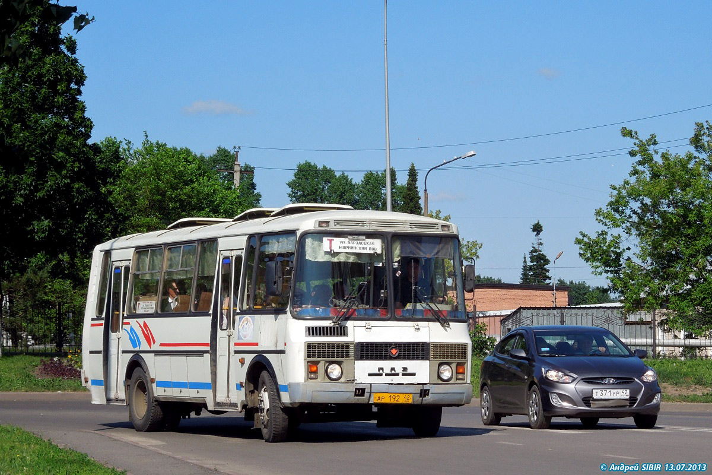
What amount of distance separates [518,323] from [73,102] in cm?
2619

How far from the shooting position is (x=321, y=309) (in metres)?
13.5

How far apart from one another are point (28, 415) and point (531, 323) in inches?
1322

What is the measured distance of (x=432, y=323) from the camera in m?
14.0

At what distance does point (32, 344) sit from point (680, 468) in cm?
3669

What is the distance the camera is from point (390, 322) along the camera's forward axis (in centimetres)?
1370

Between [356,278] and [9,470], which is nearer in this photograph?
[9,470]

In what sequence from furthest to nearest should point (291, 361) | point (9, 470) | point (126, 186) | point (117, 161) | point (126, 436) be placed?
1. point (126, 186)
2. point (117, 161)
3. point (126, 436)
4. point (291, 361)
5. point (9, 470)

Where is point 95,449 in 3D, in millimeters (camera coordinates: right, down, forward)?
(-3317, 2690, 13539)

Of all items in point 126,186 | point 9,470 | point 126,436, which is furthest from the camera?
point 126,186

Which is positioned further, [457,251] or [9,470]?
[457,251]

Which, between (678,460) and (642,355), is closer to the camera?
(678,460)

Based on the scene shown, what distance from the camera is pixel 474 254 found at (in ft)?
205

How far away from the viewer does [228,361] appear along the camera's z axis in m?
14.8

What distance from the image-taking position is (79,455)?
11555 mm

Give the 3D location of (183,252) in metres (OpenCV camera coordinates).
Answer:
(-2.68, 0.23, 16.53)

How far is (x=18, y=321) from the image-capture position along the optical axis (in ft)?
166

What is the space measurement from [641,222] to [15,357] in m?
22.4

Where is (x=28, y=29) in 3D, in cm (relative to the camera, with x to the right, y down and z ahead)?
(-946, -600, 3072)

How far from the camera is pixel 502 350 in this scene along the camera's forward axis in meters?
17.8

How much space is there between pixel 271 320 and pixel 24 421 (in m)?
7.30

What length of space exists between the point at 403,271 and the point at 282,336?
184 centimetres

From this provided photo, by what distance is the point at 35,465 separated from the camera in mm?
10500
